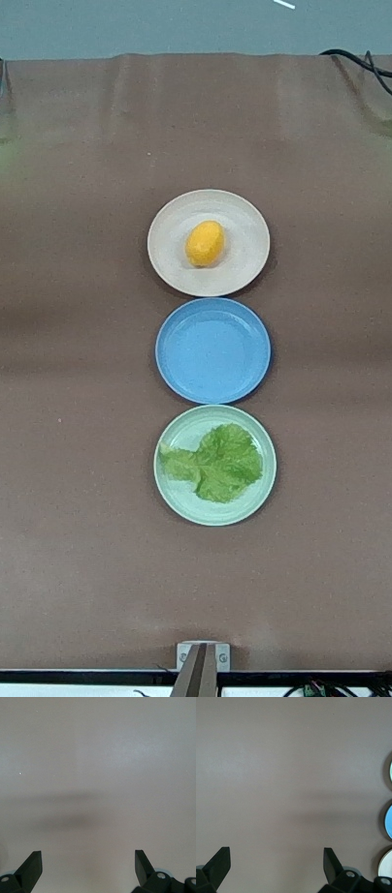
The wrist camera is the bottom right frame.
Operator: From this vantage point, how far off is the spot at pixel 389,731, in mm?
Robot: Estimated at 619 millimeters.
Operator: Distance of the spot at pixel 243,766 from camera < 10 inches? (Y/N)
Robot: N
